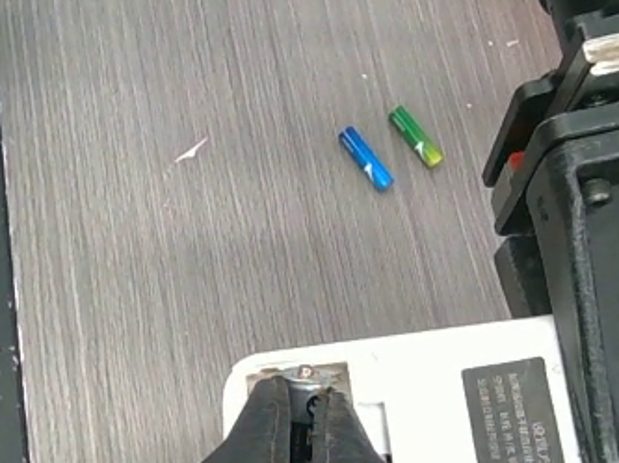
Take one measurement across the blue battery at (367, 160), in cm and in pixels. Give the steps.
Actual size ~ 4.3 cm
Edge pixels: (343, 130), (388, 187)
Apparent size = sqrt((388 - 343)**2 + (187 - 130)**2) = 73 px
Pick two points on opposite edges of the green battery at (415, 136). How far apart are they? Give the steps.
Actual size ~ 4.4 cm
Edge pixels: (394, 109), (438, 164)
Apparent size = sqrt((438 - 394)**2 + (164 - 109)**2) = 70 px
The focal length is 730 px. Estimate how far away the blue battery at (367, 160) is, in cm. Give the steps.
Distance from the camera = focal length * actual size / apparent size = 730 * 4.3 / 73 = 43.0 cm
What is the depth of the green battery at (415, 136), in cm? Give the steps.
Distance from the camera = focal length * actual size / apparent size = 730 * 4.4 / 70 = 45.9 cm
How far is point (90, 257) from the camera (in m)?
0.380
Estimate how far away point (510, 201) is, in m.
0.164
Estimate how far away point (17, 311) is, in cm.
36.4
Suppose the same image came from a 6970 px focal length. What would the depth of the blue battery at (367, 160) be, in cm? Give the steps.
Distance from the camera = focal length * actual size / apparent size = 6970 * 4.3 / 73 = 410.6 cm
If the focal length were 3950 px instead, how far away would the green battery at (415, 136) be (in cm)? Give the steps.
Distance from the camera = focal length * actual size / apparent size = 3950 * 4.4 / 70 = 248.3 cm
